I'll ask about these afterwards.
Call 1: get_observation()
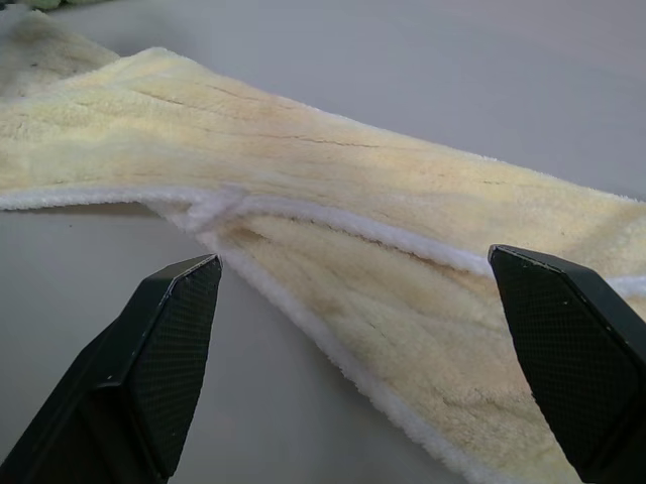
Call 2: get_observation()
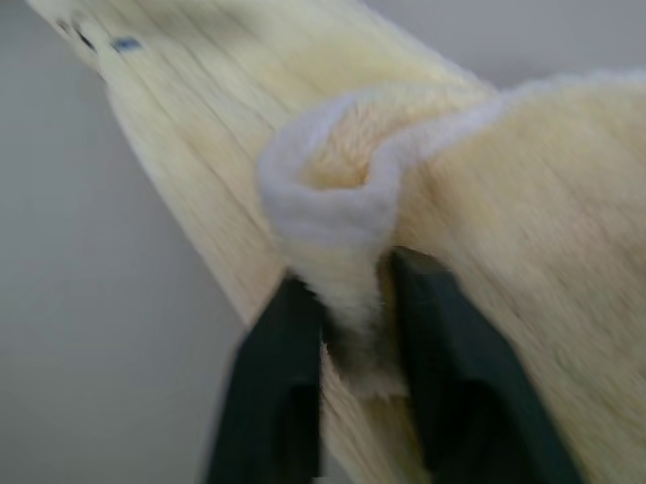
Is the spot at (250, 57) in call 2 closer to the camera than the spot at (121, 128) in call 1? yes
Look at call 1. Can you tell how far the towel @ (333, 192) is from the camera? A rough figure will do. around 0.18 m
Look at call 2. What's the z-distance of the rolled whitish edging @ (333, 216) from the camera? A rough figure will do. around 0.07 m
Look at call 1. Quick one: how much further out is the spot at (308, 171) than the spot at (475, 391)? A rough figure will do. around 0.07 m
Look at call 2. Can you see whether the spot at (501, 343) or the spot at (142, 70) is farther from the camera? the spot at (142, 70)
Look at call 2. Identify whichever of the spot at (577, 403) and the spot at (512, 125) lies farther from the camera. the spot at (512, 125)
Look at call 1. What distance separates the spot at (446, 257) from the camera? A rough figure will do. around 0.16 m
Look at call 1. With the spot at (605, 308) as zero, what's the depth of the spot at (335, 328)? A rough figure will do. around 0.08 m
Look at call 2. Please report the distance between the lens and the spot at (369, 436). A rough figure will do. around 0.08 m
